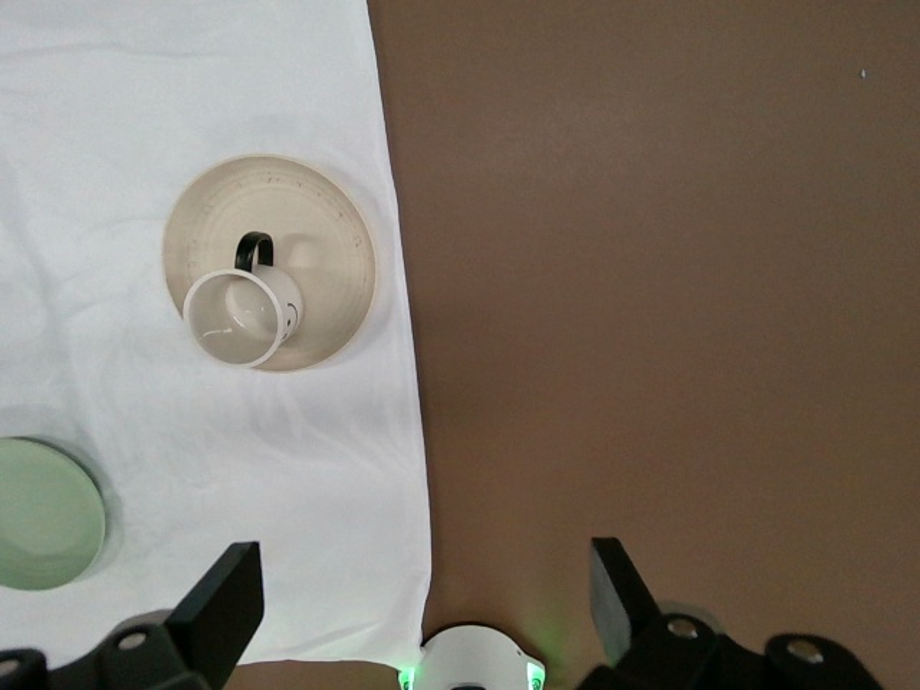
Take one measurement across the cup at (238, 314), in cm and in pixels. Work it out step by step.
Actual size: about 11.0 cm
Opposite edges: (202, 349), (283, 271)
Apparent size = sqrt((283 - 202)^2 + (349 - 271)^2) = 112 px
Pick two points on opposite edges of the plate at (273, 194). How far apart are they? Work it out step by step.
Actual size: about 22.8 cm
Opposite edges: (181, 195), (362, 322)
Apparent size = sqrt((362 - 181)^2 + (322 - 195)^2) = 221 px
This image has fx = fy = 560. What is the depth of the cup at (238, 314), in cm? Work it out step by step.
Distance = focal length * actual size / apparent size = 560 * 11.0 / 112 = 55.0 cm
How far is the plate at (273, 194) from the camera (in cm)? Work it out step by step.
Distance = focal length * actual size / apparent size = 560 * 22.8 / 221 = 57.8 cm
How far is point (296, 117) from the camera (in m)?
0.562
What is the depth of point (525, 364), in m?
0.620
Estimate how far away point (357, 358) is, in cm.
61.9
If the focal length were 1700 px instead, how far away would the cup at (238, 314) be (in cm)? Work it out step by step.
Distance = focal length * actual size / apparent size = 1700 * 11.0 / 112 = 167.0 cm
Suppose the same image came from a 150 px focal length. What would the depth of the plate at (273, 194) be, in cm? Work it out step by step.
Distance = focal length * actual size / apparent size = 150 * 22.8 / 221 = 15.5 cm
